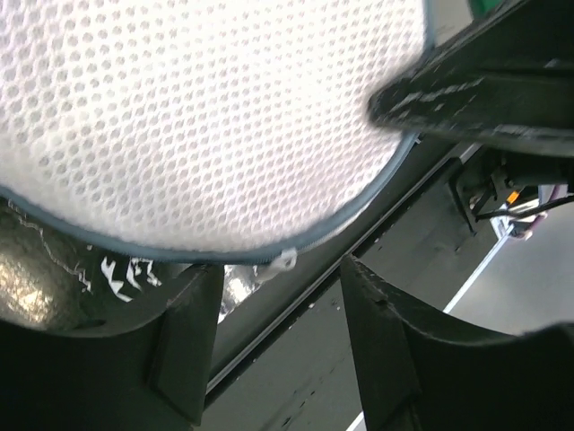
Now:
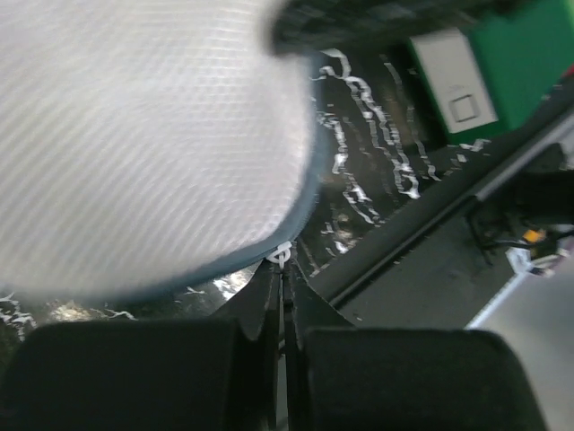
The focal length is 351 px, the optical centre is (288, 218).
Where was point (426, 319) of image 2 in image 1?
hidden
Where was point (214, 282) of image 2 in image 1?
hidden
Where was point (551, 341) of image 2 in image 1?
[528, 303]
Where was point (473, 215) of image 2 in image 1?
[457, 179]
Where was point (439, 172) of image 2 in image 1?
hidden
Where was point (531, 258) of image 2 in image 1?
[512, 220]
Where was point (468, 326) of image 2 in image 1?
[453, 300]
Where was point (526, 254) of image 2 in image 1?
[508, 218]
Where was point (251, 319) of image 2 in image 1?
on the gripper
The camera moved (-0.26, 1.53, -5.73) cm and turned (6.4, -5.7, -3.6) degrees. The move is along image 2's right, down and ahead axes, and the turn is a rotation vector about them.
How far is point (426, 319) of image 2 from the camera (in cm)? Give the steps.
Match in image 1: hidden, so can't triangulate
Depth: about 37.3 cm
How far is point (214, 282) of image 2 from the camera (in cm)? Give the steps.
Match in image 1: hidden, so can't triangulate
Depth: about 29.0 cm
